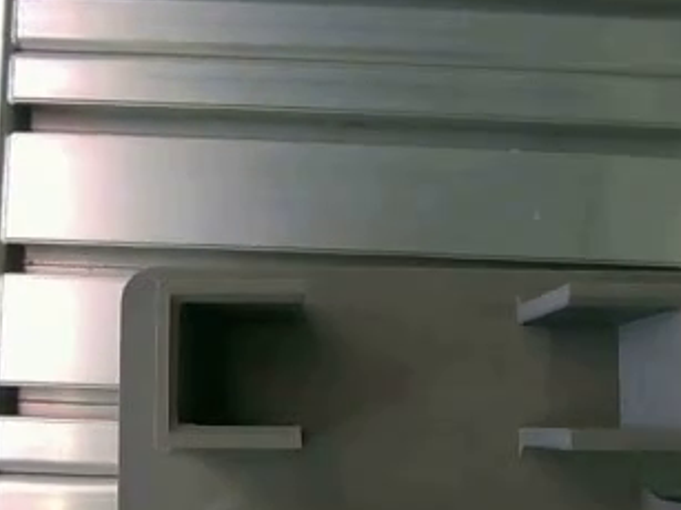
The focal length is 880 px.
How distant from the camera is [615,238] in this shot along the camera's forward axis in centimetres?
25.4

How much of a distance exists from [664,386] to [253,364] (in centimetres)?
10.3

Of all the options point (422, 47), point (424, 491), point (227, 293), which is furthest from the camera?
point (422, 47)

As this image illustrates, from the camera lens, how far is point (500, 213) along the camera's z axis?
0.252 m

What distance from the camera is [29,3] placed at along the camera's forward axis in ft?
0.830

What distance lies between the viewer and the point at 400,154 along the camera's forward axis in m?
0.253

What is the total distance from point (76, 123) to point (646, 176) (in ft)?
0.530

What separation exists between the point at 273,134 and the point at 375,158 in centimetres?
3.0

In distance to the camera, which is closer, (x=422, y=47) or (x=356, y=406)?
(x=356, y=406)

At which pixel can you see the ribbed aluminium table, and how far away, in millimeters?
[453, 187], 253 millimeters

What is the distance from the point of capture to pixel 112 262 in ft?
0.801

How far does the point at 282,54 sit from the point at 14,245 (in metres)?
0.093

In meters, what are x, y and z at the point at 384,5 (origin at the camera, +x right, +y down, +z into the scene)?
(0.012, -0.070, 0.262)

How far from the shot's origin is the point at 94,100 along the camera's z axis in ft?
0.820

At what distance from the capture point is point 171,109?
252 mm

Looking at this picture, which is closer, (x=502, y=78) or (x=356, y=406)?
(x=356, y=406)

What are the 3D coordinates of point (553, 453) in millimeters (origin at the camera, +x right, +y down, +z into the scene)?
(57, 54, 236)

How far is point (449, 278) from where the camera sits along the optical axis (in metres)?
0.243
